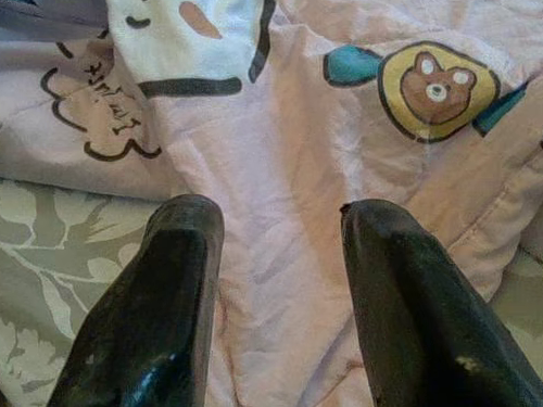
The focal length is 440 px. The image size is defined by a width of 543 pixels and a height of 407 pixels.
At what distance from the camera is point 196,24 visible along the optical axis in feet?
0.887

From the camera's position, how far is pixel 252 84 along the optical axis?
0.283 meters

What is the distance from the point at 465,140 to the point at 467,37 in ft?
0.259

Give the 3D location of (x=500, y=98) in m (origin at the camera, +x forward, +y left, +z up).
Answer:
(0.268, -0.140, 0.065)

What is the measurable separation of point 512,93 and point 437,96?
0.145ft

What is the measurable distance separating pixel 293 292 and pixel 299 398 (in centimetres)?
5.8

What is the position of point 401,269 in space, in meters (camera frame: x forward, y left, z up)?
(0.070, -0.020, -0.010)

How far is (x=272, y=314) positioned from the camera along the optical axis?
0.823 feet

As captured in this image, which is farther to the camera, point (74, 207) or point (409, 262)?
point (74, 207)

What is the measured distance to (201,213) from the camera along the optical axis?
83 mm

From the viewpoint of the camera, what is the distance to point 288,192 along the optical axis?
10.74 inches

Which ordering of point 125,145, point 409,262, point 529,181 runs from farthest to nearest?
point 125,145, point 529,181, point 409,262

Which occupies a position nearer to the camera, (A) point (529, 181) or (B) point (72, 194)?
(A) point (529, 181)

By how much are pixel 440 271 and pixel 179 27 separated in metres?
0.244

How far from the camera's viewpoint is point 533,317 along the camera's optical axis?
302 millimetres

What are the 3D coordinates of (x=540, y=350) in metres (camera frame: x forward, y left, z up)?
(0.294, -0.177, -0.097)

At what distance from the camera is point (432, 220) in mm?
271

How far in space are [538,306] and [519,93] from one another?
148mm

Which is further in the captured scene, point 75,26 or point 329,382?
point 75,26

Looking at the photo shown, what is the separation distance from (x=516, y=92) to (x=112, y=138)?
10.03 inches

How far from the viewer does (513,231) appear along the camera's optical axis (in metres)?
0.249

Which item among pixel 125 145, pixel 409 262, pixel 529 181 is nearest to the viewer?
pixel 409 262

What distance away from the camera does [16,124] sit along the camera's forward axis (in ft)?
0.882
